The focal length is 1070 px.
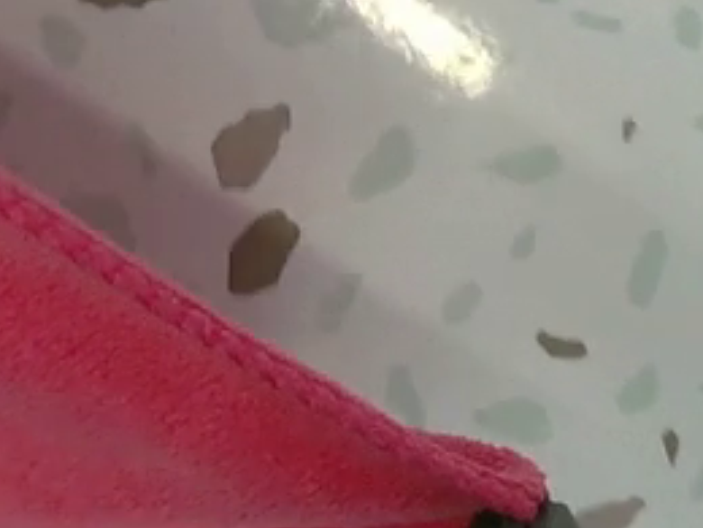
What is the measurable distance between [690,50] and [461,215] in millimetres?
65

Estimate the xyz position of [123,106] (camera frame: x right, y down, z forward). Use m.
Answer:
(-0.044, -0.030, 0.225)

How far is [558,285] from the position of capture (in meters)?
0.252

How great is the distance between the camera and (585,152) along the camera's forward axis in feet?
0.798

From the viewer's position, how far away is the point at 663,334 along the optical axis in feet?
0.854

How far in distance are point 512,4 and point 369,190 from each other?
50 millimetres

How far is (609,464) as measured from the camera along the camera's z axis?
0.269 metres

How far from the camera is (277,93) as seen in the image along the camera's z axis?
0.751 ft

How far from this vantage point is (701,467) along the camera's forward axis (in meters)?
0.274

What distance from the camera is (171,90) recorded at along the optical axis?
226 mm

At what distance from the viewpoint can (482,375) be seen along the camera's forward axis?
0.837ft

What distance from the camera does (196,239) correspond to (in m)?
0.234

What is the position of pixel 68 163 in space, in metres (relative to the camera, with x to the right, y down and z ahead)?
(-0.055, -0.019, 0.226)

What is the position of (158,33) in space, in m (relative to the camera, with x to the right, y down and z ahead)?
(-0.036, -0.044, 0.222)
